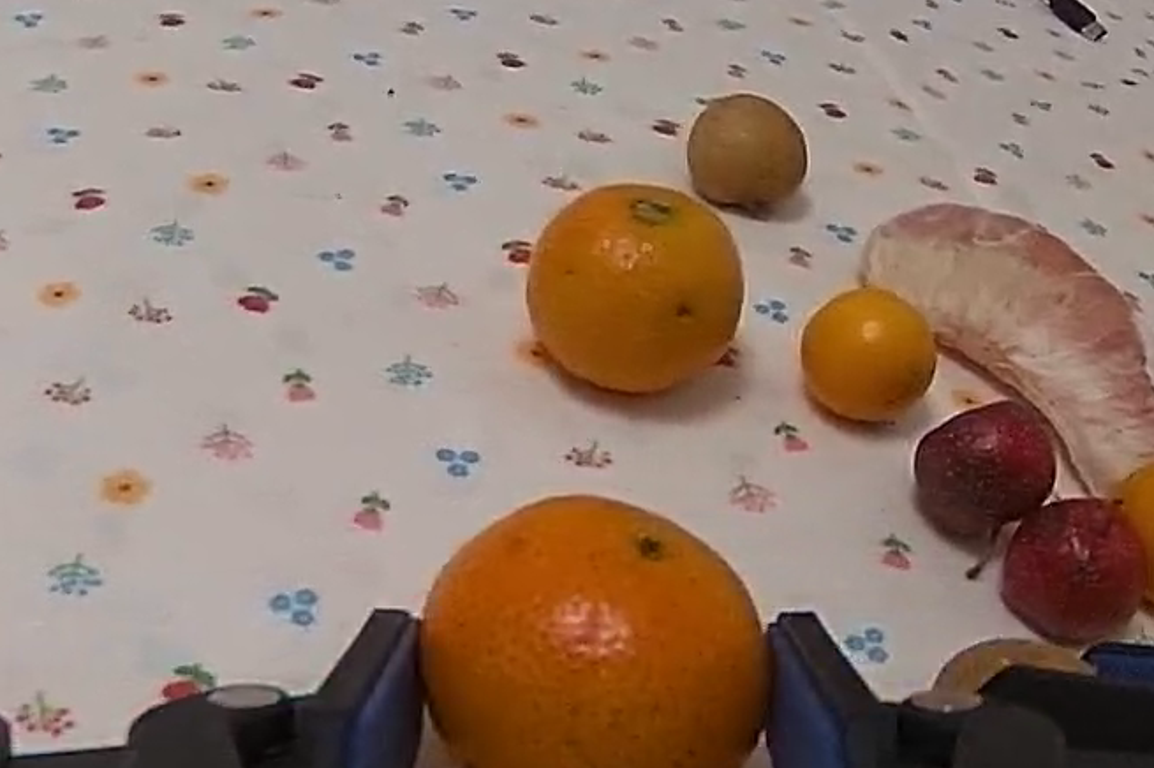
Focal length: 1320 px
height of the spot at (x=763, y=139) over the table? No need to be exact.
around 0.02 m

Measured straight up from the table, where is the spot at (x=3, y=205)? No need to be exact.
around 0.00 m

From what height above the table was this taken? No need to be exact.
around 0.15 m

